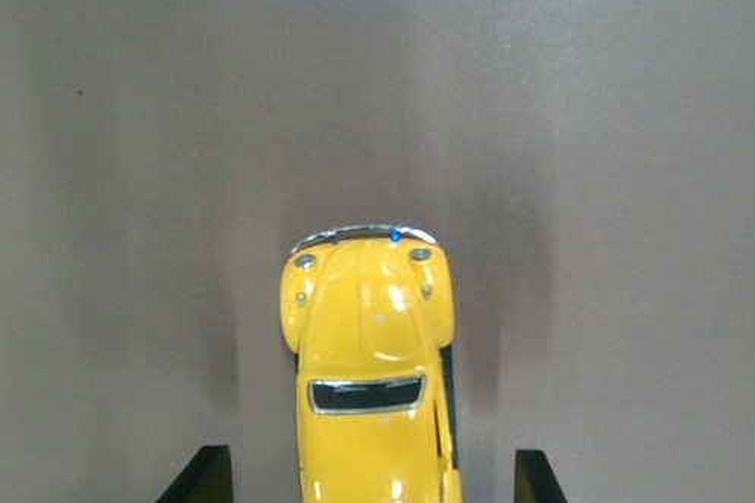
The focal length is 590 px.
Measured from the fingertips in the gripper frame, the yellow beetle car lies 0.2 centimetres to the left, 5.0 centimetres up and 0.3 centimetres back.
